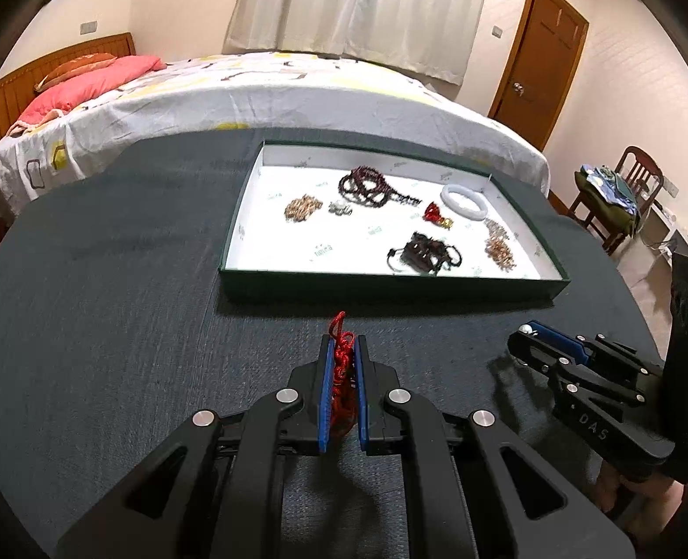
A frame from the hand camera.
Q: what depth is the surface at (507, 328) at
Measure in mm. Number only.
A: 204
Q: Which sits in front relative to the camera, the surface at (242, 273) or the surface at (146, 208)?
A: surface at (242, 273)
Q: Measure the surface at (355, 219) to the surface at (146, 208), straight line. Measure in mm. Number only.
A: 221
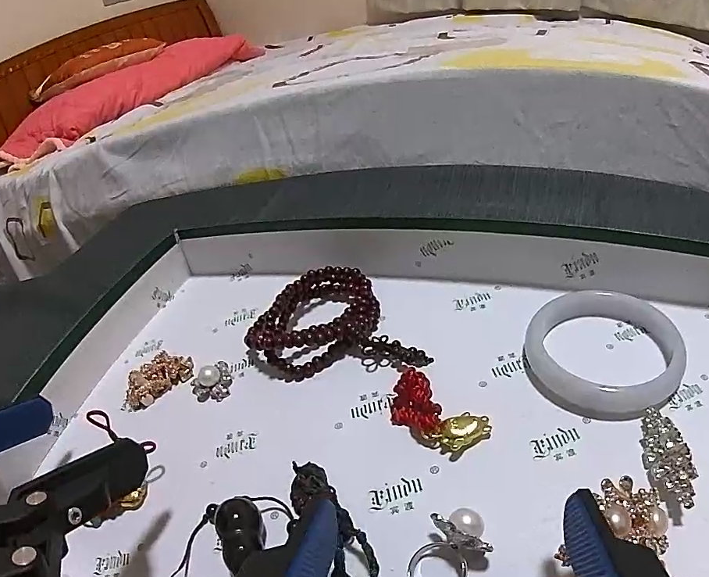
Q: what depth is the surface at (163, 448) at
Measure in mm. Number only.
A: 194
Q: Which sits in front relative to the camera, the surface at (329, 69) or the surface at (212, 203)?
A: surface at (212, 203)
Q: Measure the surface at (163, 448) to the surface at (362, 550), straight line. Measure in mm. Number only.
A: 108
